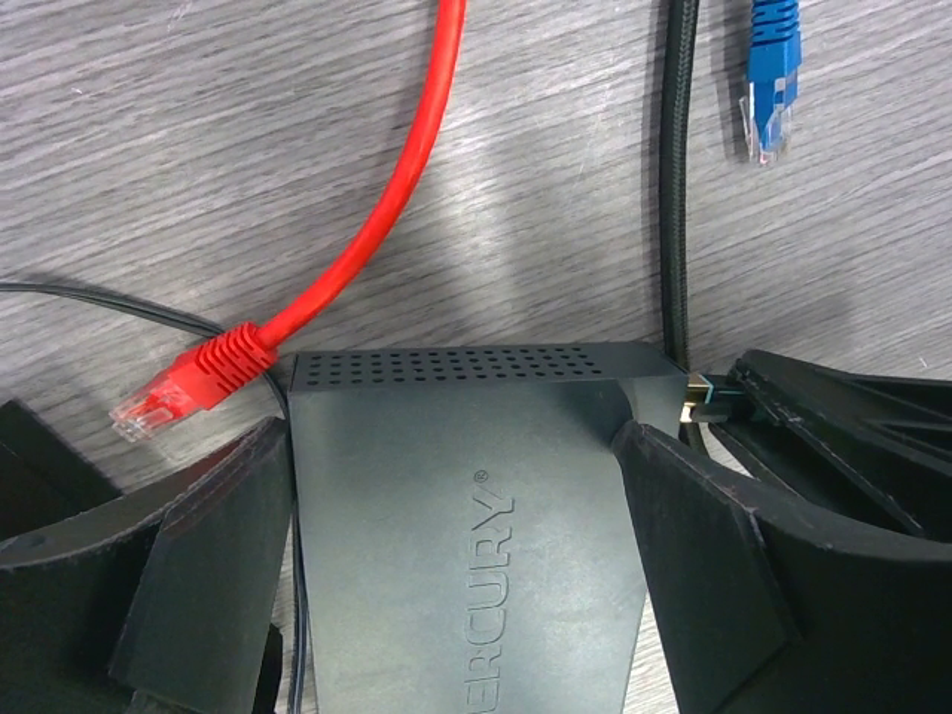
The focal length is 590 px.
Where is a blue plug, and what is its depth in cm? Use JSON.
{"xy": [775, 60], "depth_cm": 13.2}
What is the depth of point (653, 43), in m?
0.139
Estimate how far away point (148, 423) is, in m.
0.145
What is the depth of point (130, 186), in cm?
12.9
